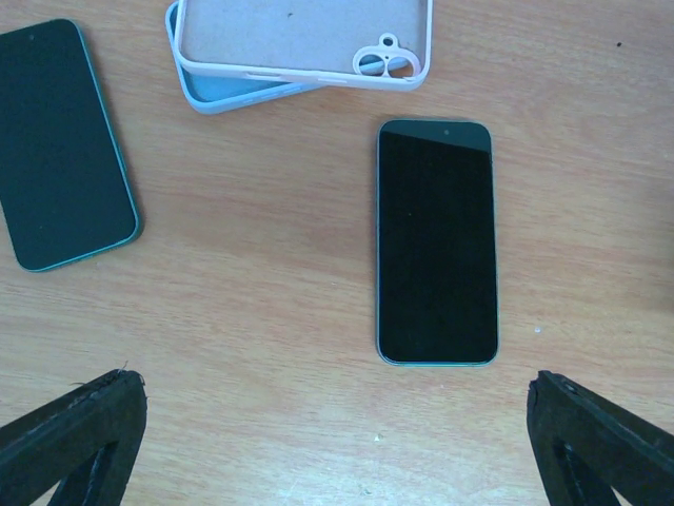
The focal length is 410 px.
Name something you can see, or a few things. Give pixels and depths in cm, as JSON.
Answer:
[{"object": "light blue case", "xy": [226, 94], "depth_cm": 25.1}, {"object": "bare black phone", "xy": [437, 242], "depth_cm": 24.5}, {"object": "empty pink case", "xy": [306, 43], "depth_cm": 24.9}]

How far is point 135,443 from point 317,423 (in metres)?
0.16

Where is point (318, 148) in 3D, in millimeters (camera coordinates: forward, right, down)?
(257, -9, -63)

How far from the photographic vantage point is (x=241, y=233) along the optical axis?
0.810 ft

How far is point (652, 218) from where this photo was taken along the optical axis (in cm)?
26.1

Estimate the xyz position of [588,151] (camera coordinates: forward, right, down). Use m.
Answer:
(0.266, 0.166, -0.064)

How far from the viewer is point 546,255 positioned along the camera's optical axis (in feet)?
0.83

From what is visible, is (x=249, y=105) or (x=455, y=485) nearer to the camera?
(x=455, y=485)

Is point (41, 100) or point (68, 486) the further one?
point (41, 100)

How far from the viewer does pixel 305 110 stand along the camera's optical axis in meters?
0.26

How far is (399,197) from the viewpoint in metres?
0.25

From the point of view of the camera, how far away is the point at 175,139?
0.25 meters

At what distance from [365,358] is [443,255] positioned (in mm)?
76

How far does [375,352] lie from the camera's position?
0.24m

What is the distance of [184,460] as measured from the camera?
0.23 metres

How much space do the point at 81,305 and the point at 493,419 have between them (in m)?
0.25

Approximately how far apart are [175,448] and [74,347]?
0.08m

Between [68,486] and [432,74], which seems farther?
[432,74]
